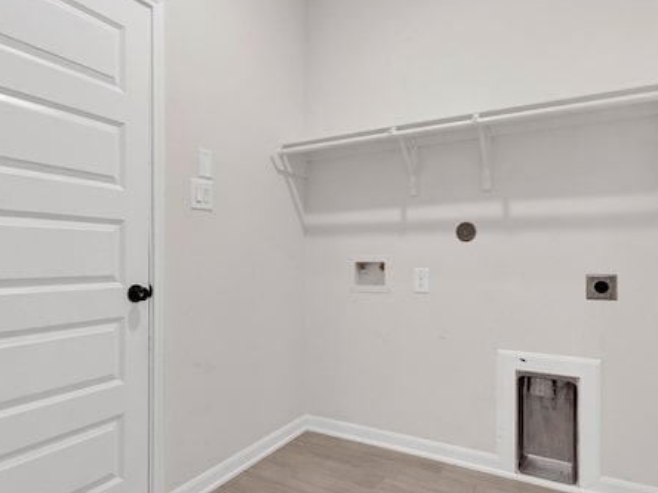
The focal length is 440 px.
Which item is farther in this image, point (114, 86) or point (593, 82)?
point (593, 82)

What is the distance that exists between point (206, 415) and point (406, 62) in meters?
2.01

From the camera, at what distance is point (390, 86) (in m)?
2.39

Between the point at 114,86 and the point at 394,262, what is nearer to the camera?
the point at 114,86

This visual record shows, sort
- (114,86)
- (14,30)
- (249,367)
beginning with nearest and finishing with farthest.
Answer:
(14,30) < (114,86) < (249,367)

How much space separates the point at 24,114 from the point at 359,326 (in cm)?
178

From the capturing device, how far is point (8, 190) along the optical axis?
1.26m

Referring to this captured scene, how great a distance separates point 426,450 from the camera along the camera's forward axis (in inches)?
87.9

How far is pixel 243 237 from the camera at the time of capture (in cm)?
215

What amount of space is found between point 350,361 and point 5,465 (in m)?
1.61

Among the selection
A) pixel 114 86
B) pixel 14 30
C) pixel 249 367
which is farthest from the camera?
pixel 249 367

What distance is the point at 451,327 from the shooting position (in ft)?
7.21

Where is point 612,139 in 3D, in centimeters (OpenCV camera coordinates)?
(120, -45, 188)

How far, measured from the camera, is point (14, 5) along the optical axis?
1.28 meters

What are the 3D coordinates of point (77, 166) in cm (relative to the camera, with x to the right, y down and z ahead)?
(-83, -26, 144)

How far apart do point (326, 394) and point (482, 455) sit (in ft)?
2.88

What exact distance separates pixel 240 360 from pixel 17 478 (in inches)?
38.8

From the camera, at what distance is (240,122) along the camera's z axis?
2.15 metres

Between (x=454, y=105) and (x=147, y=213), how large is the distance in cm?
154

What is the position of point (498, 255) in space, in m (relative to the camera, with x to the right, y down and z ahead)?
(0.80, 0.04, 2.09)

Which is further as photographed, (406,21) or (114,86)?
(406,21)

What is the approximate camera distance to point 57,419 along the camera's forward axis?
137 centimetres

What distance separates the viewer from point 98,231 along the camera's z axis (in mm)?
1503
